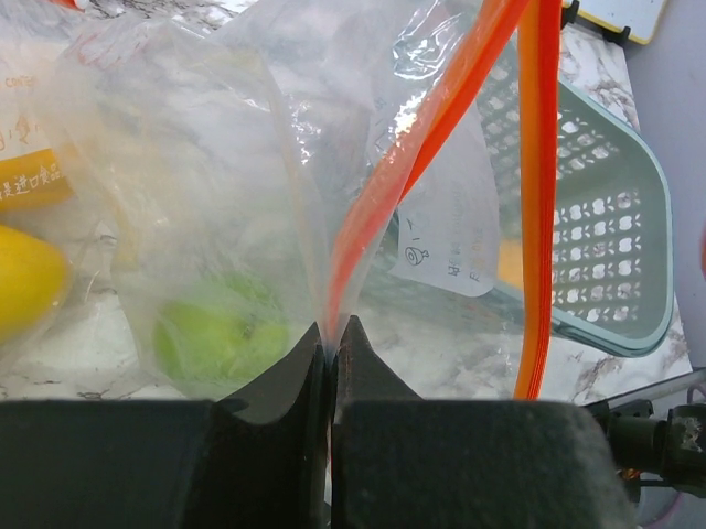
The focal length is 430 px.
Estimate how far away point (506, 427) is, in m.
0.032
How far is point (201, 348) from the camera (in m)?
0.318
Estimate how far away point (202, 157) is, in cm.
34.1
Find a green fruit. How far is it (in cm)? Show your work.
Pixel: (215, 336)
Endpoints: (165, 369), (276, 299)
Span in the image = √((276 − 165)² + (369 − 299)²) = 131 px
Actual span ≈ 9.5 cm
Depth = focal length × actual span / span in the image = 430 × 9.5 / 131 = 31.2 cm
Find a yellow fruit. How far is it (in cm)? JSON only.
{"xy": [22, 292], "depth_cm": 22.2}
